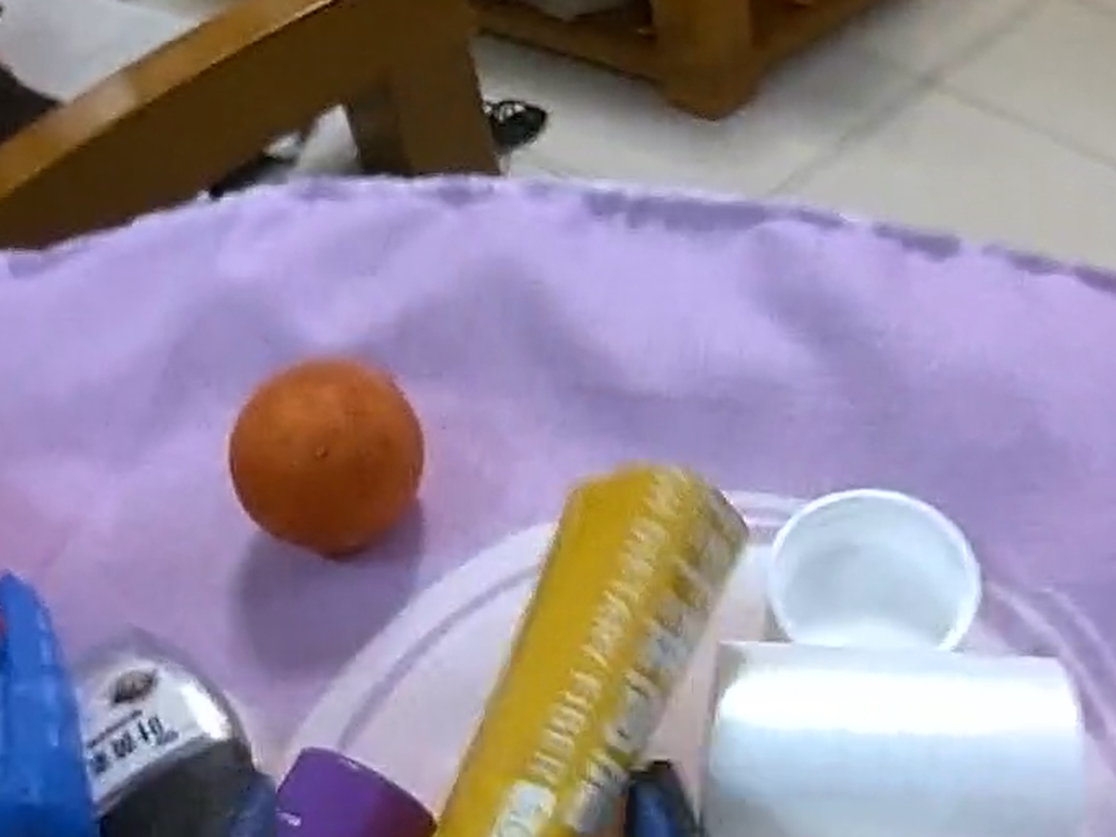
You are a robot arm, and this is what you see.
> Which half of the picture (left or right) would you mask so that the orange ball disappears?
Left.
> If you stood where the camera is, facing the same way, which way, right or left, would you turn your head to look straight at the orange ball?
Left.
